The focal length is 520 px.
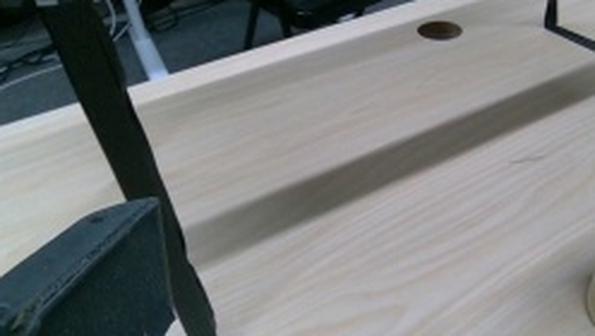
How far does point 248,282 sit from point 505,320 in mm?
156

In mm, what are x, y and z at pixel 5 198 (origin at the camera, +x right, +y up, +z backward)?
(-218, -24, -424)

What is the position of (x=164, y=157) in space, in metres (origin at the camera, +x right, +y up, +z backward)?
(-0.106, 0.008, -0.440)

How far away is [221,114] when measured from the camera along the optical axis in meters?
0.483

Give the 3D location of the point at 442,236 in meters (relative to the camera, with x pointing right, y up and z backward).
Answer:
(0.097, -0.045, -0.335)

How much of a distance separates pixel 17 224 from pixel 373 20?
1.356ft

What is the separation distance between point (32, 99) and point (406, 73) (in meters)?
1.683

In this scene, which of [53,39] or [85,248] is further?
[53,39]

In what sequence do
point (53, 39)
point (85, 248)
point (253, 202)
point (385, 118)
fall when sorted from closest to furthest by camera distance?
1. point (85, 248)
2. point (53, 39)
3. point (253, 202)
4. point (385, 118)

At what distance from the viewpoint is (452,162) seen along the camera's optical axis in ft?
1.286

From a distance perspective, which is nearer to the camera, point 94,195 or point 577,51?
point 94,195

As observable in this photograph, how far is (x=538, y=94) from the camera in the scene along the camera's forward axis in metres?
0.450

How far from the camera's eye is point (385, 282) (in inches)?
12.31

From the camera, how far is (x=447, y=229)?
340 millimetres

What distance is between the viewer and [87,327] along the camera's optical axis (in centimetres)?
6.7

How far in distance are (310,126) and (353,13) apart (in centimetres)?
91.9

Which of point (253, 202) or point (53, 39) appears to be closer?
point (53, 39)

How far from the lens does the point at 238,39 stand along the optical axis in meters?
2.080

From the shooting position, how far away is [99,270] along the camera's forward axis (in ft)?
0.229

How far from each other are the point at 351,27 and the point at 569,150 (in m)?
0.296

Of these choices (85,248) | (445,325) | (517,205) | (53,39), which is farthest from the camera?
(517,205)

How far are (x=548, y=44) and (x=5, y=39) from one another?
221.4 centimetres

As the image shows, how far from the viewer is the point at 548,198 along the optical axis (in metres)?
0.350
